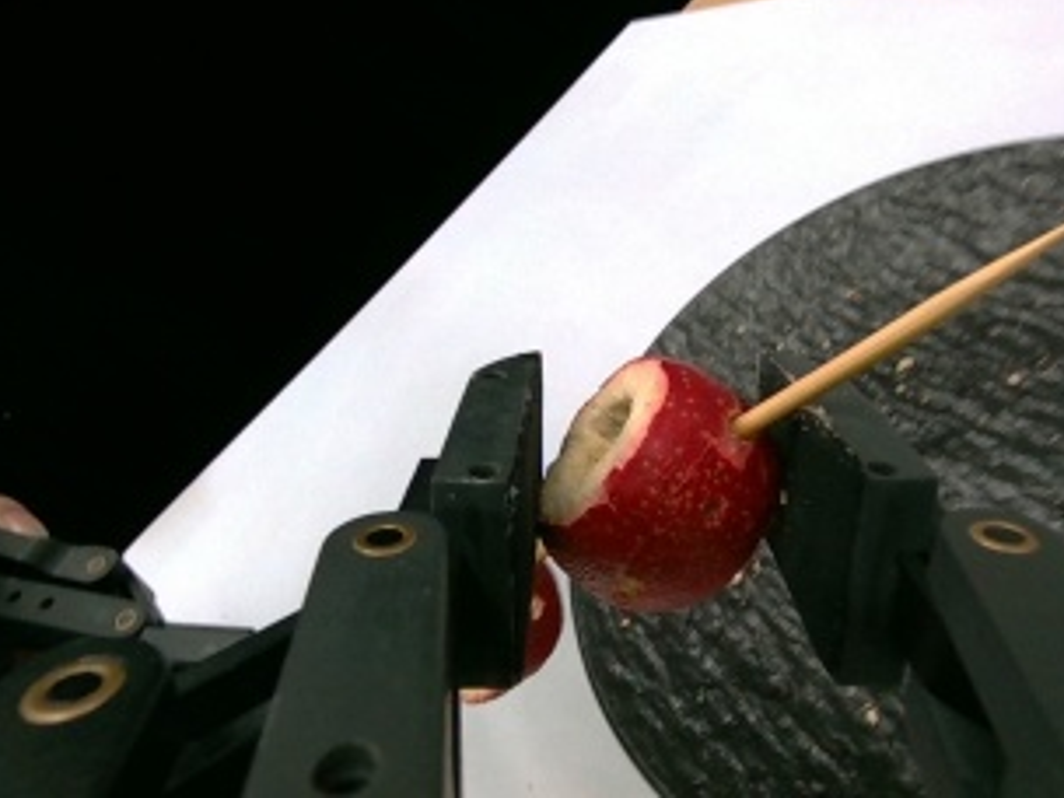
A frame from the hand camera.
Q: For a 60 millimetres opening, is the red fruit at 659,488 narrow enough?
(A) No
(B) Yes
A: B
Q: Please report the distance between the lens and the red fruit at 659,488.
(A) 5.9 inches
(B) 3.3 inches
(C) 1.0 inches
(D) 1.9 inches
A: B
